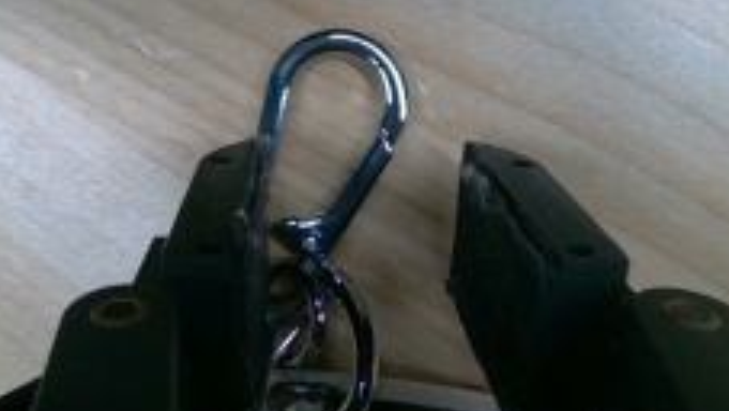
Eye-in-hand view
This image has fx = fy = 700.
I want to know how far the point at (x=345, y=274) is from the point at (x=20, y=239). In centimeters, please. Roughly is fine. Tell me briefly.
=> Roughly 5 cm in a straight line.
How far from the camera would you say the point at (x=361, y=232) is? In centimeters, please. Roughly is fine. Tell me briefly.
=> The camera is 11 cm from the point at (x=361, y=232).
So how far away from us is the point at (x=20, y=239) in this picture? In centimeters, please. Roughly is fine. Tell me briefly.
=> That's 11 cm.
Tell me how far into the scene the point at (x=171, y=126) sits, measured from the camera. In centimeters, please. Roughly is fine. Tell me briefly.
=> That's 11 cm.
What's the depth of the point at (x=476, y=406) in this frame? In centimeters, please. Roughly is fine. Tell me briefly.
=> It's 10 cm away.
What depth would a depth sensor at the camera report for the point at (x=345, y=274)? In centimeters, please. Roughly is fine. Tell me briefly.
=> I'd estimate 11 cm.
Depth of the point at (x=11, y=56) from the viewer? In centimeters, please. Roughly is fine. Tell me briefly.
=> Depth: 11 cm.
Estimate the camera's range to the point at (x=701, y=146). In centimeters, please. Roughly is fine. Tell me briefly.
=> Around 11 cm.
